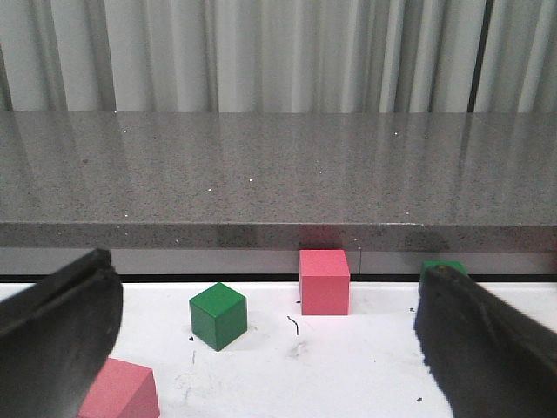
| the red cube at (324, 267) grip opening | 6 centimeters. |
